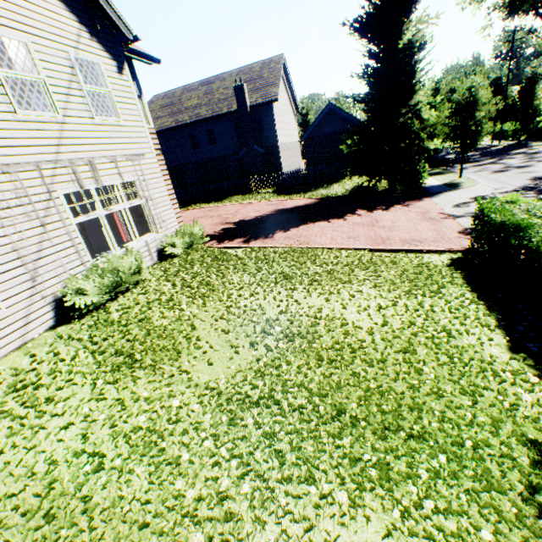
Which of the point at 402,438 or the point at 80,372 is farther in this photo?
the point at 80,372

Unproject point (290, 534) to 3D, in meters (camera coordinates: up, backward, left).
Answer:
(-2.72, -2.80, -0.20)

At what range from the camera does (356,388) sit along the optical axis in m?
4.29

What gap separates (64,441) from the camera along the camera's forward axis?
12.4ft

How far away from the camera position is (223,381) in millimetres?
4574

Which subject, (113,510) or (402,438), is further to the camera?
(402,438)

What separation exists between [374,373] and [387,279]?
3747 mm

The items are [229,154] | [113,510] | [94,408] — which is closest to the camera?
[113,510]

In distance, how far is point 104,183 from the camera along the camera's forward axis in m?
7.79

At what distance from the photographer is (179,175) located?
29.3m

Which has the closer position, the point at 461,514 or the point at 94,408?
the point at 461,514

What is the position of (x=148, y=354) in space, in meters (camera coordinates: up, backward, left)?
(-1.58, -5.15, 2.32)

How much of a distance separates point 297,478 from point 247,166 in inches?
1038

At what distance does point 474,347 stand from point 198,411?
16.5ft

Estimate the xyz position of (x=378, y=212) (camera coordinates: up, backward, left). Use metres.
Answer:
(3.10, -14.48, -5.73)

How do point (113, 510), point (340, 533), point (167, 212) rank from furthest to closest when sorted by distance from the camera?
point (167, 212) > point (113, 510) > point (340, 533)

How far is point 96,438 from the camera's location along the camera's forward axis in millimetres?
3771

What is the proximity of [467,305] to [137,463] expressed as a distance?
23.0ft

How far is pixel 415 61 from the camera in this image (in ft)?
49.8

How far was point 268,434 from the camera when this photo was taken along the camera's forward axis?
147 inches

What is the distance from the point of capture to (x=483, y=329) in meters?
5.39

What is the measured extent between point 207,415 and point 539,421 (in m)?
4.57

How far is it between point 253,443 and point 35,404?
11.2ft
